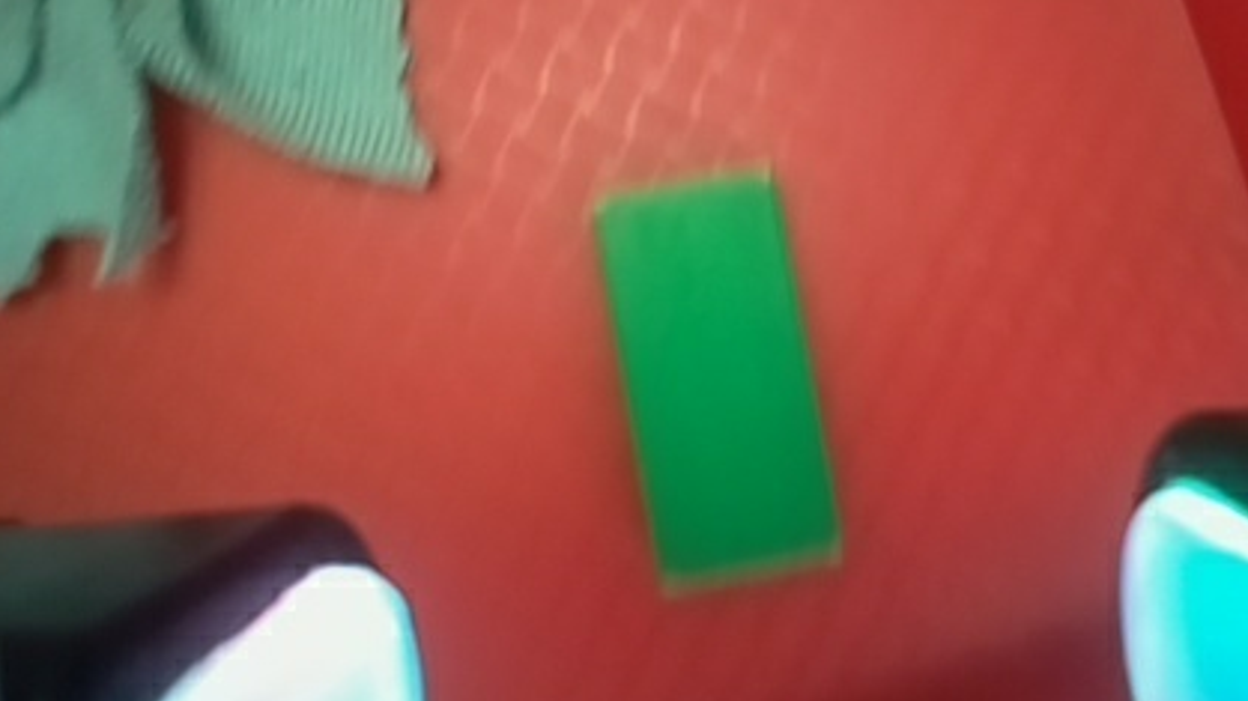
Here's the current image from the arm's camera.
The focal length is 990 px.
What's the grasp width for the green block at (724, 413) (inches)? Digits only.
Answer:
1.2
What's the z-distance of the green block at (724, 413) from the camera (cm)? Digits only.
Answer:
15.8
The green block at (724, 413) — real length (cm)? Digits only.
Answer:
6.3
